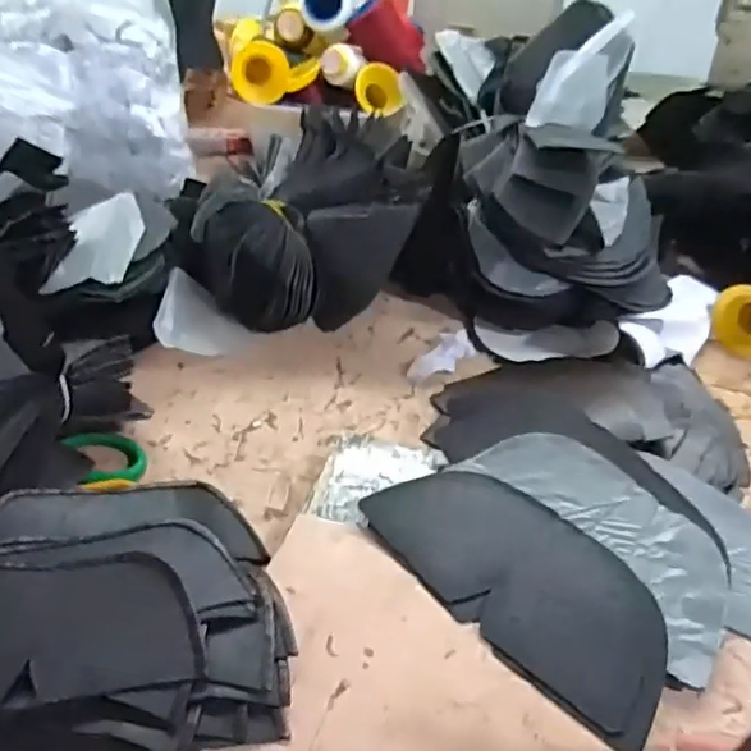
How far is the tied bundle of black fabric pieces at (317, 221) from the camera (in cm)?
69.8
